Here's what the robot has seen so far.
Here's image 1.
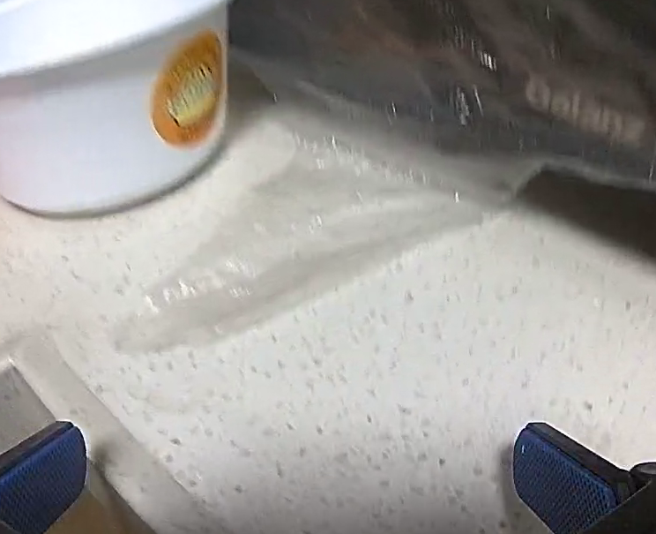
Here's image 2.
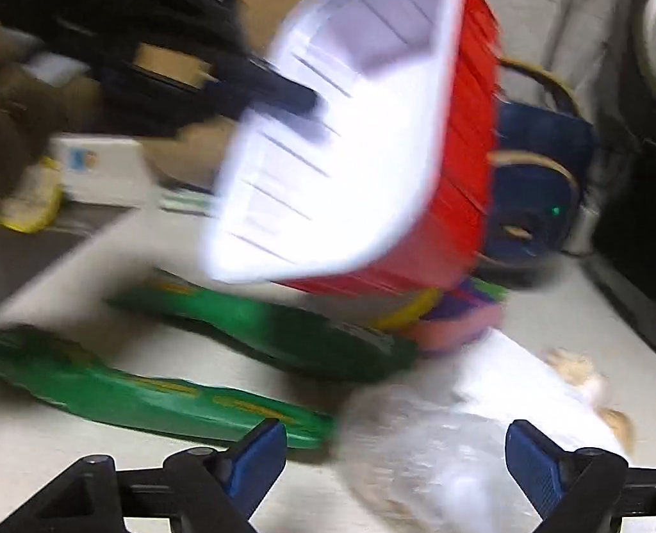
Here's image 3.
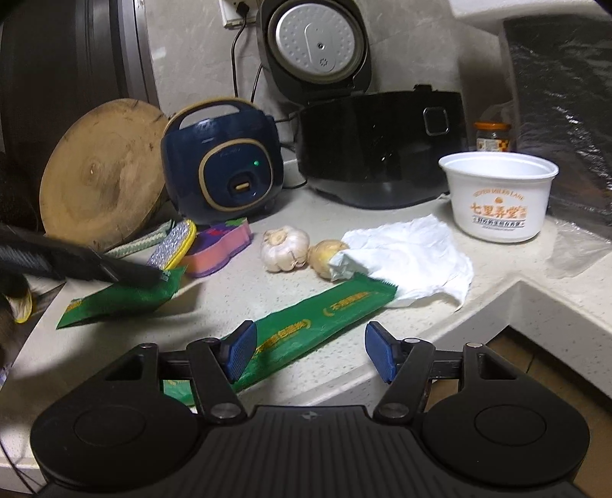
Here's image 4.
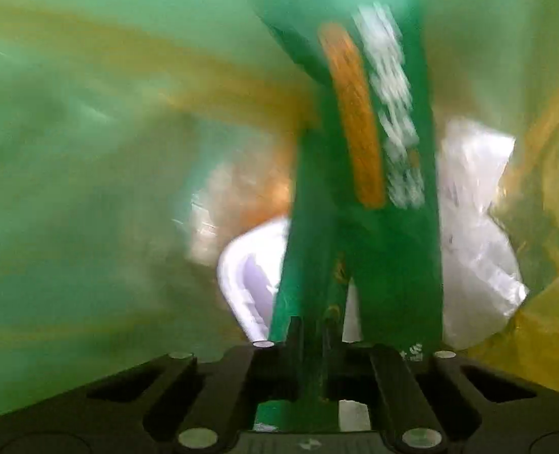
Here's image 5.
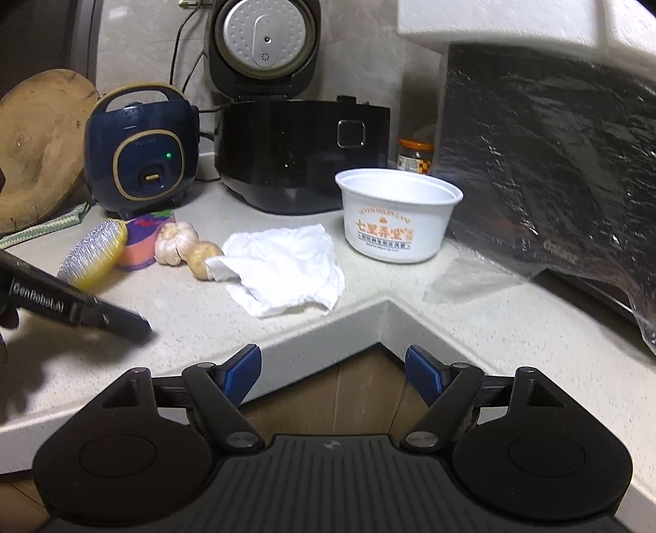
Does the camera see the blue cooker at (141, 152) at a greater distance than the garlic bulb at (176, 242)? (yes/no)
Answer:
yes
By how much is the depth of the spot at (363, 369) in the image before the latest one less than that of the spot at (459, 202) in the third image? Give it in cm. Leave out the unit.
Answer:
18.5
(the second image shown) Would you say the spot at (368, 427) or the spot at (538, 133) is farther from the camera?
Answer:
spot at (538, 133)
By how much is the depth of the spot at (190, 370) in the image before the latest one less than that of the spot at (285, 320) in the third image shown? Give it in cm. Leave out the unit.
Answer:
11.0
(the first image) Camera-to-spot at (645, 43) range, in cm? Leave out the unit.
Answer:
17.0
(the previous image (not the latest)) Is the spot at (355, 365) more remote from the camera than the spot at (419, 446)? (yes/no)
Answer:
yes
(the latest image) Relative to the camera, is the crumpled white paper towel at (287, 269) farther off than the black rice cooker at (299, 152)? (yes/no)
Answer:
no
